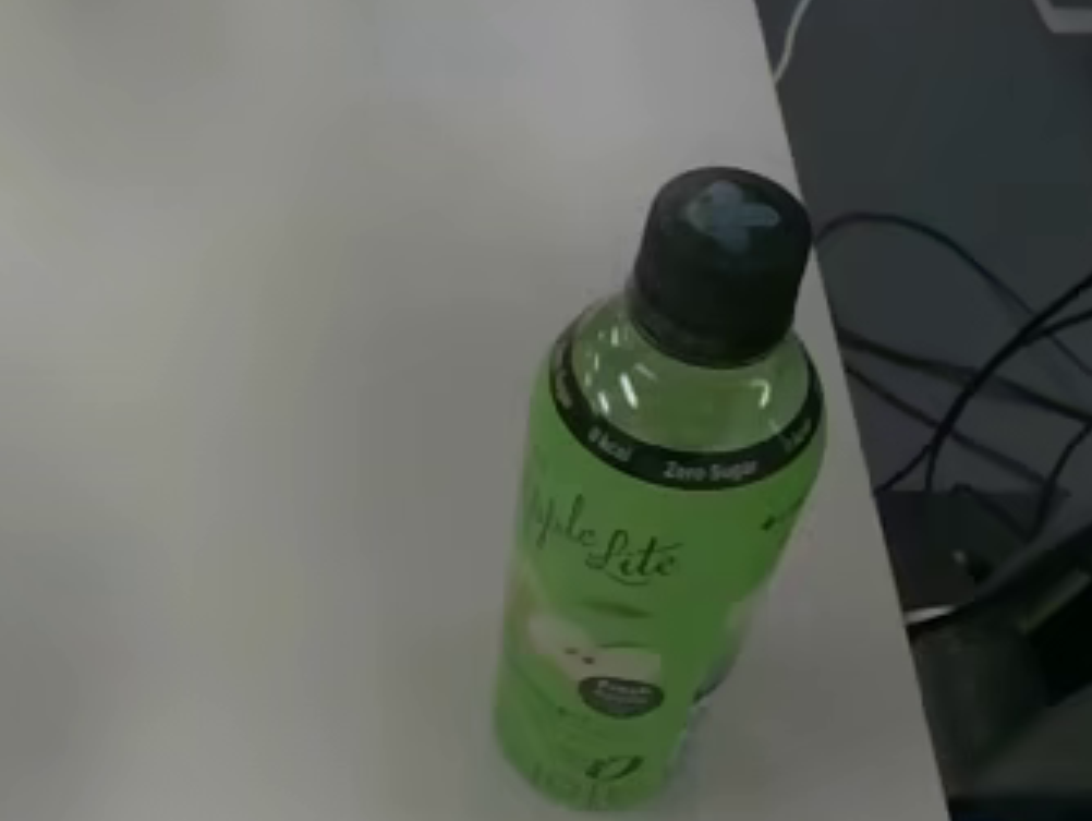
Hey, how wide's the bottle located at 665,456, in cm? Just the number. 5.8
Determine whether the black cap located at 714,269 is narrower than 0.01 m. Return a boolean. false
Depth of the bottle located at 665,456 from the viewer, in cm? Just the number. 25.0
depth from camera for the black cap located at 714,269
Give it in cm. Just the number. 22.4
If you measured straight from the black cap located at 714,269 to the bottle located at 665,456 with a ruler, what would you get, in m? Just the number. 0.041
